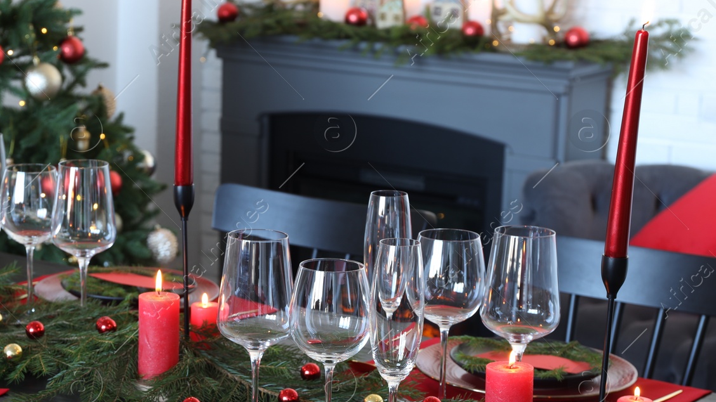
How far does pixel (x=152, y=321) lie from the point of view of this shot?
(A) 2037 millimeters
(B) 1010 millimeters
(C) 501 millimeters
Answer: A
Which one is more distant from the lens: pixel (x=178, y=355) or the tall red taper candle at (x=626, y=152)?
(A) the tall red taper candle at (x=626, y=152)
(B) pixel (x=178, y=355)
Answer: B
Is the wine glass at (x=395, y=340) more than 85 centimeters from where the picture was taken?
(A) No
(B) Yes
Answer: B
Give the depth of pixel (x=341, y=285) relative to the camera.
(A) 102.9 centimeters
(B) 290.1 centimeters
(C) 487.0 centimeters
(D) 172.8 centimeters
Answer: D
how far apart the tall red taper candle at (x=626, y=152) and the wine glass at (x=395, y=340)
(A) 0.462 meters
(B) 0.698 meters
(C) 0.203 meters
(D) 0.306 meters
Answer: D
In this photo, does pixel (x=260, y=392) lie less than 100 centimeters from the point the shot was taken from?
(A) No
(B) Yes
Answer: A
